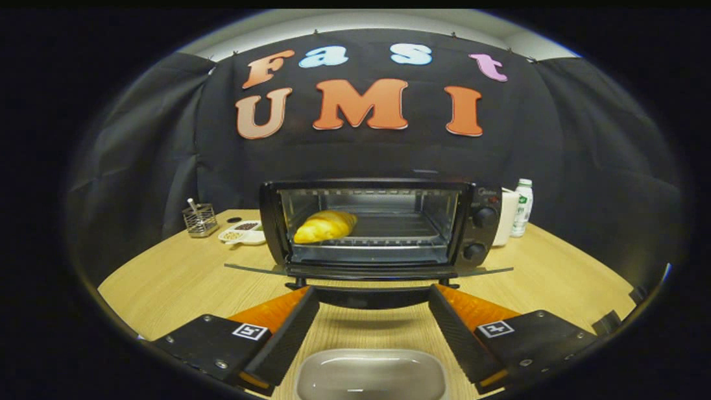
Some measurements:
Find the distance between the bottle at (x=523, y=206) and the camera.
16.8 inches.
What's the camera's distance to the croissant at (x=324, y=226)?
12.3 inches.
Is the toaster oven at (x=381, y=227) in excess of 40 inches from the lens?
No.
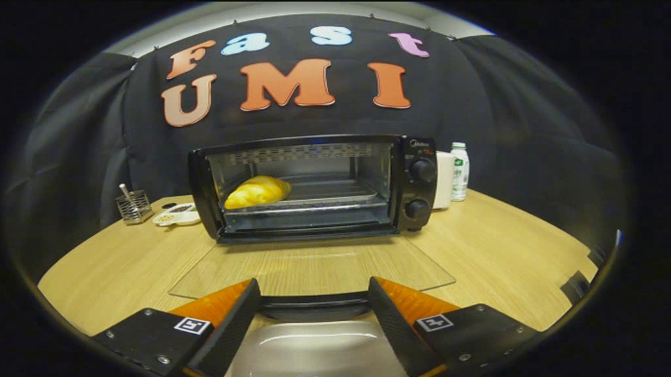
Find the distance between the bread at (x=256, y=191) and the camera.
11.3 inches.
What's the camera's distance to the surface at (x=456, y=236)?
13.2 inches.
Is the toaster oven at (x=315, y=185) in excess of 8 inches from the lens?
Yes.
